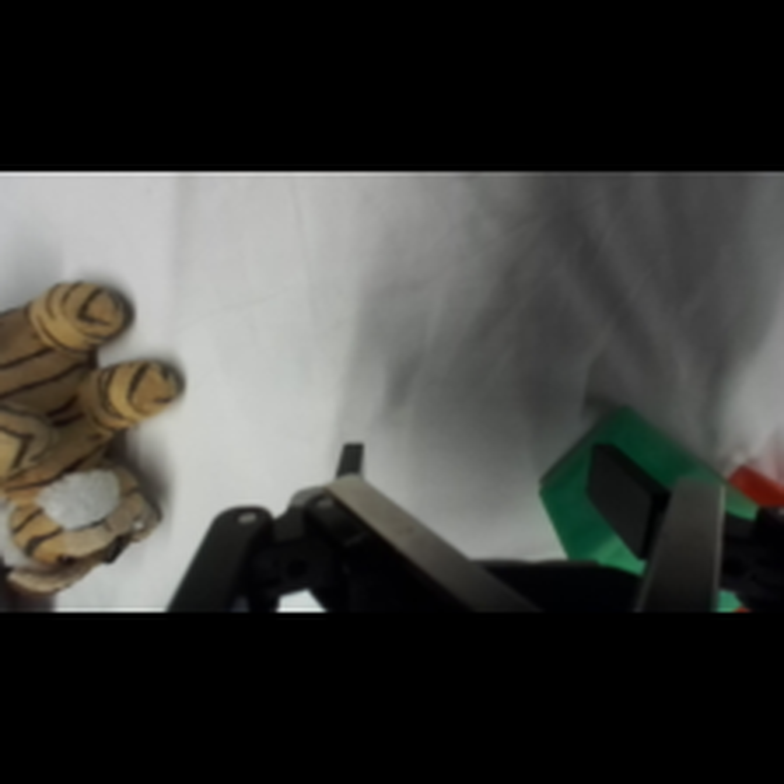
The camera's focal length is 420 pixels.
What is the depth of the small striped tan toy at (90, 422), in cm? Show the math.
True span ~ 13.7 cm
Endpoints: (90, 572), (91, 285)
Apparent span = sqrt((91 - 90)**2 + (572 - 285)**2) = 287 px
Depth = focal length * true span / apparent span = 420 * 13.7 / 287 = 20.0 cm
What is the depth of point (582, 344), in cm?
18.6
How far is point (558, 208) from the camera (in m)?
0.17
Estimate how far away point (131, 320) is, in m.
0.21
